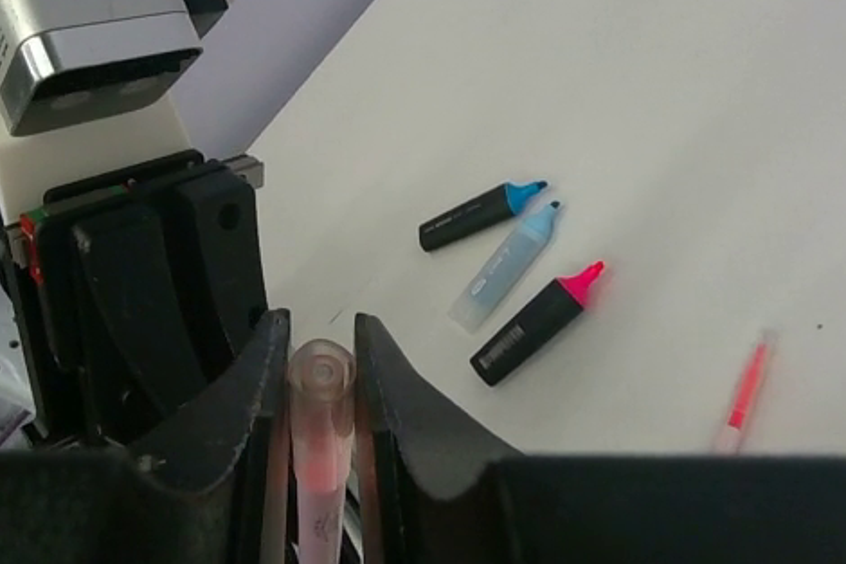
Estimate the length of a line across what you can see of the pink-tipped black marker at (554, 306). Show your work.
Actual span: about 9.9 cm
Edges: (477, 373), (604, 264)
Apparent span = sqrt((604 - 477)^2 + (373 - 264)^2) = 167 px
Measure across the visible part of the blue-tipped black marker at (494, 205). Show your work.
Actual span: about 9.6 cm
Edges: (419, 238), (545, 184)
Apparent span = sqrt((545 - 419)^2 + (238 - 184)^2) = 137 px
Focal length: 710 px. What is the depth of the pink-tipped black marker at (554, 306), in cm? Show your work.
Distance from the camera = focal length * actual span / apparent span = 710 * 9.9 / 167 = 42.1 cm
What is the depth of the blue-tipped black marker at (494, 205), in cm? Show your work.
Distance from the camera = focal length * actual span / apparent span = 710 * 9.6 / 137 = 49.8 cm
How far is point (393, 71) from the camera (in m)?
0.668
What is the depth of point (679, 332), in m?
0.375
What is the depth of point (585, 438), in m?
0.378
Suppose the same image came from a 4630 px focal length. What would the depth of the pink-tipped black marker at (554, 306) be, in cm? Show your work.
Distance from the camera = focal length * actual span / apparent span = 4630 * 9.9 / 167 = 274.5 cm
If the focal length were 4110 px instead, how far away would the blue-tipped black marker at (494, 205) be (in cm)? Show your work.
Distance from the camera = focal length * actual span / apparent span = 4110 * 9.6 / 137 = 288.0 cm
